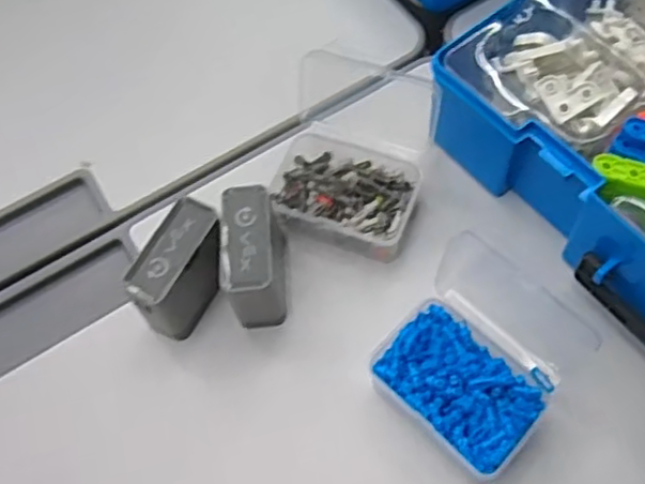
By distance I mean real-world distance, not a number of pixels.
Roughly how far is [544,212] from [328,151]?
0.123 m

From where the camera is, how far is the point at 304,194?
0.379 m

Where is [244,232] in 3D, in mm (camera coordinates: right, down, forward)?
(-37, -5, 341)

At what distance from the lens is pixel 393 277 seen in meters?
0.372

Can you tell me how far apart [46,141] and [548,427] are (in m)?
0.353

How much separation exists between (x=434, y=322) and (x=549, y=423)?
69 mm

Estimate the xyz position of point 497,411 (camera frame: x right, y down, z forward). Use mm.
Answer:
(78, 74, 320)

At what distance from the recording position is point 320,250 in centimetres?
38.5

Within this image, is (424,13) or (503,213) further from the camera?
(424,13)

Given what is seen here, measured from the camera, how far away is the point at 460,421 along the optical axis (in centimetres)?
32.1

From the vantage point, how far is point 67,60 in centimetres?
49.6

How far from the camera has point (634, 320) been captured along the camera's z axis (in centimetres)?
33.9

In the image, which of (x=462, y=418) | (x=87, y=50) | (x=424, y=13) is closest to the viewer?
(x=462, y=418)

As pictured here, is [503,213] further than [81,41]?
No

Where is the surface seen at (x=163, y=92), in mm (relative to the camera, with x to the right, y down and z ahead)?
(-111, -105, 495)

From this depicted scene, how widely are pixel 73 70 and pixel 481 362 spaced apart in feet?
1.128

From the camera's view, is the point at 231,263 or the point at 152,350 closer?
the point at 231,263

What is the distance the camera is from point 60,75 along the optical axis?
19.28 inches

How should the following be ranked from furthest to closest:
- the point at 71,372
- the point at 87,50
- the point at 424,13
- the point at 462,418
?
the point at 87,50
the point at 424,13
the point at 71,372
the point at 462,418

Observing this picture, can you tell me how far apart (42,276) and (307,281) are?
139 mm

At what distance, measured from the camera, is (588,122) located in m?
0.333

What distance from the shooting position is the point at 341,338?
14.42 inches

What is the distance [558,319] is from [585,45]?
0.141 metres
